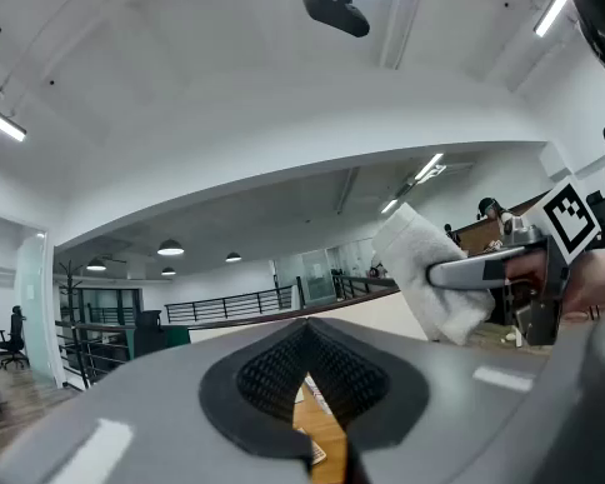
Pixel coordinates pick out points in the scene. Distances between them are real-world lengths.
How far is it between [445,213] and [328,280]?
4.24 metres

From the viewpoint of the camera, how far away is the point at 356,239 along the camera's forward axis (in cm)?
566.0

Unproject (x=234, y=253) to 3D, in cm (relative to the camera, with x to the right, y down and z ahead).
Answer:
(-216.2, 36.9, 584.5)

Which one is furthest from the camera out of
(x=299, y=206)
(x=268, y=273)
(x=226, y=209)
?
(x=268, y=273)

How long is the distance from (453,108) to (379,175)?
2606 mm

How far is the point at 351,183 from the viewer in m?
4.13

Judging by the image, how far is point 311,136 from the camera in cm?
151.6

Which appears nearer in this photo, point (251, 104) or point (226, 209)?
point (251, 104)

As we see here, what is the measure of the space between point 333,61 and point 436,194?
4.94m

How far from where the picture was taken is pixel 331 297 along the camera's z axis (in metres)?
5.96

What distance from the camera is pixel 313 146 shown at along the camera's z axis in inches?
59.12

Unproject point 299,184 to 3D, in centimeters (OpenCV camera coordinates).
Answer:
(-7.3, -121.9, 387.7)

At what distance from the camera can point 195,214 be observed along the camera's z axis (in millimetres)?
3989

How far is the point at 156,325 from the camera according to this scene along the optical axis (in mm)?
1261

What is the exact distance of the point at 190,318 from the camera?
6450mm

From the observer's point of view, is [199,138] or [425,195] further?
[425,195]

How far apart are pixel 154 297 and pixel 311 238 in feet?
21.29
